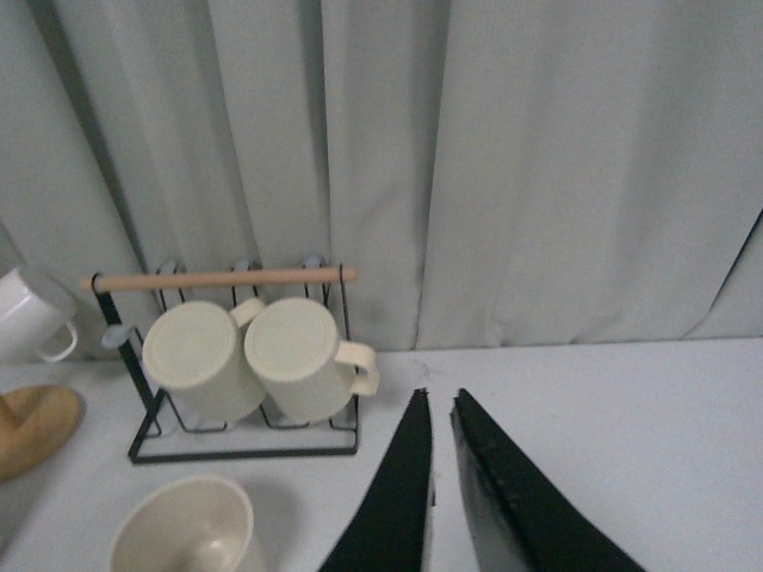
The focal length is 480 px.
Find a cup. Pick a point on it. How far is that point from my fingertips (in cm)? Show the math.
Where the fingertips would meet: pixel (419, 398), depth ≈ 10.0 cm
Cup: pixel (295, 352), depth ≈ 36.5 cm
Forward = object depth − fingertip depth = 36.5 − 10.0 = 26.5 cm
Right of the fingertips ≈ -7.5 cm
Down from the fingertips ≈ 2.4 cm
Distance = √(forward² + right² + down²) = √(26.5² + (-7.5)² + 2.4²) = 27.6 cm
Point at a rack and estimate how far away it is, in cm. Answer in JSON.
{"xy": [192, 441], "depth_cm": 48.1}
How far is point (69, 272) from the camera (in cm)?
47.4
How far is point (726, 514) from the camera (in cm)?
40.7
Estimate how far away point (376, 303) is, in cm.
52.4
